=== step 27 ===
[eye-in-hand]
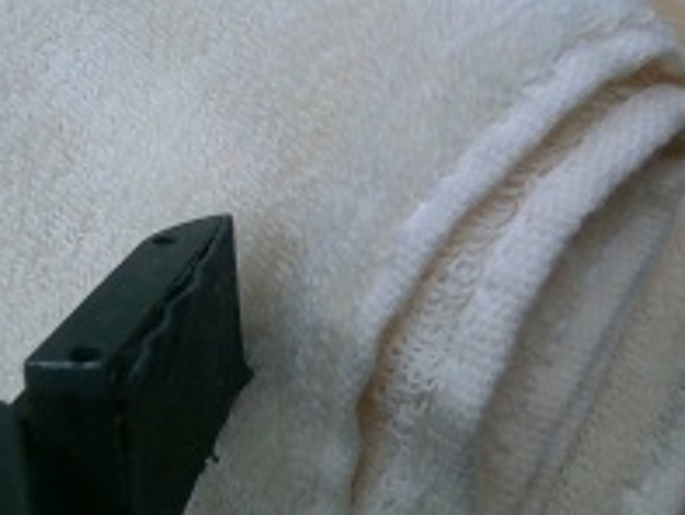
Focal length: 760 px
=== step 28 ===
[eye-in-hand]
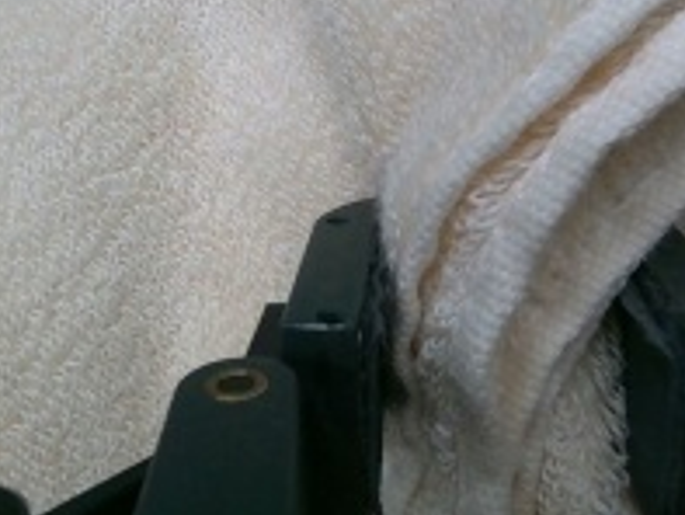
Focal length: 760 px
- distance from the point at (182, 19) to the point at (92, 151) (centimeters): 2.6
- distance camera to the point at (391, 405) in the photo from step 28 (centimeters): 8.9
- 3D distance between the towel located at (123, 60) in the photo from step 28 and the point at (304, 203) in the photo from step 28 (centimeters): 4.1
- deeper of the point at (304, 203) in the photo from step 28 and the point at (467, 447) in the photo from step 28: point at (304, 203) in the photo from step 28
